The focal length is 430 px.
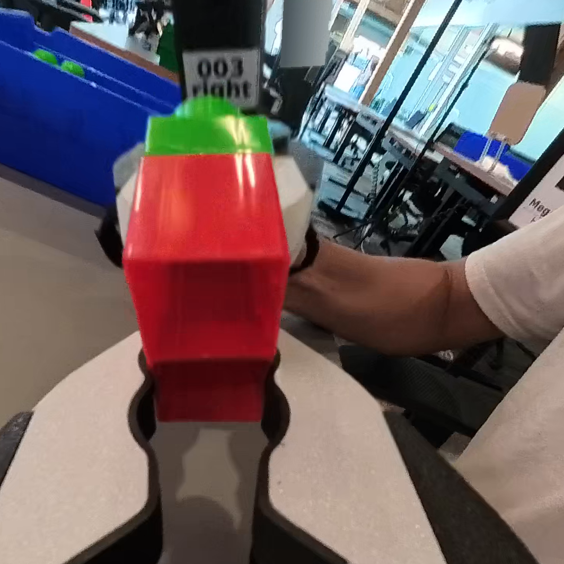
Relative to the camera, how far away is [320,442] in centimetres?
8.2

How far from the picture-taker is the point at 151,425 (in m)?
0.097

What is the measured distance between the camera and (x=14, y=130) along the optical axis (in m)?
0.395

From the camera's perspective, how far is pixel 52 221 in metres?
0.363

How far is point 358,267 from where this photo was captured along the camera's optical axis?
1.346ft

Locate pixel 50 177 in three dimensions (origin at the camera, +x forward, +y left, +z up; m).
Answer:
(0.419, 0.234, 0.100)

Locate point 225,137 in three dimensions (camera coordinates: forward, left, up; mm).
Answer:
(105, 15, 31)

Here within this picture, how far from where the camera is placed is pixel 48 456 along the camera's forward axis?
0.228ft

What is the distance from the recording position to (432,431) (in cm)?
53.0

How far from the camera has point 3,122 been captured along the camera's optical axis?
0.391 m

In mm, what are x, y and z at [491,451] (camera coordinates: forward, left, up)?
(380, -175, -151)

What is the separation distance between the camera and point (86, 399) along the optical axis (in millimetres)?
86
